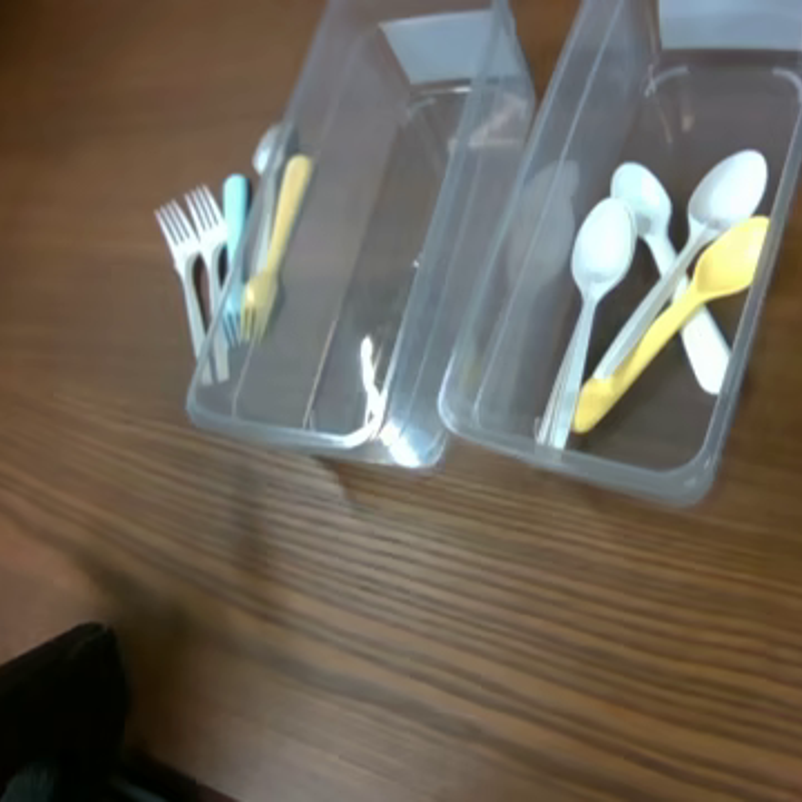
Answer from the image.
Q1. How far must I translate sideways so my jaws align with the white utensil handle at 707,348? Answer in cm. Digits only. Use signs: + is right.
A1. +13

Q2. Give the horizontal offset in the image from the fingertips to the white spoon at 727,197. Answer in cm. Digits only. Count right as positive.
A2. +15

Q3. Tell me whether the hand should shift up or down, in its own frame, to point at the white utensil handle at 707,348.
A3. down

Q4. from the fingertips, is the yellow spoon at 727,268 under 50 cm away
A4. Yes.

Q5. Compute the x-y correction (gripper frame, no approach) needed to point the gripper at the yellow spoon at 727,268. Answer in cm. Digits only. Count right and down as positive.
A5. [+14, +3]

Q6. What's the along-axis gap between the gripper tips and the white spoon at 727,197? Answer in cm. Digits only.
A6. 36

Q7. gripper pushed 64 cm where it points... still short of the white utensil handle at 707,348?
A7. No.

